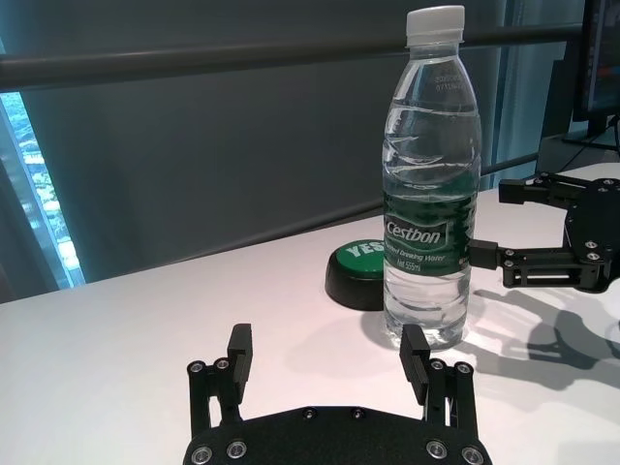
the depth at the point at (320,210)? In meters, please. About 1.033 m from the camera.
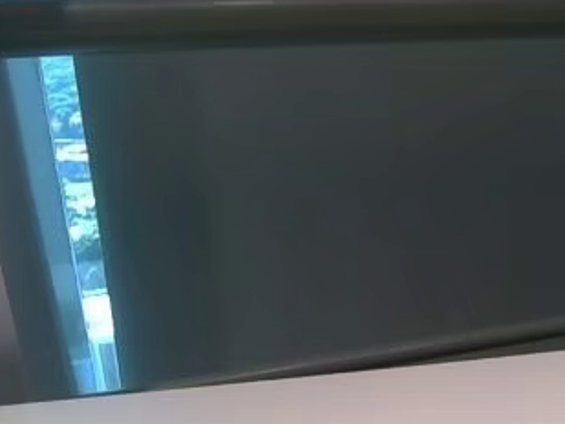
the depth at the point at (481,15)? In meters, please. About 0.668 m from the camera.
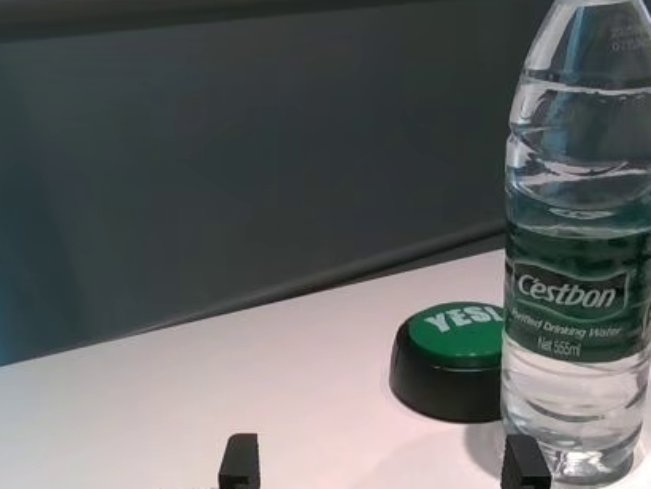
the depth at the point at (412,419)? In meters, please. About 0.326 m from the camera.
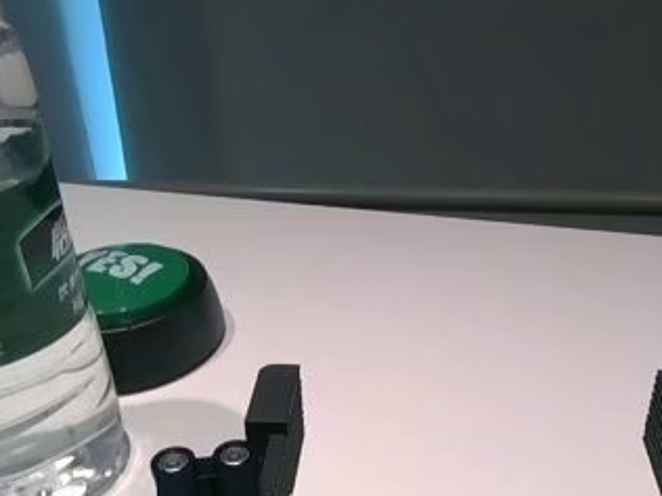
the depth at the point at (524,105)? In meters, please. About 0.900 m from the camera.
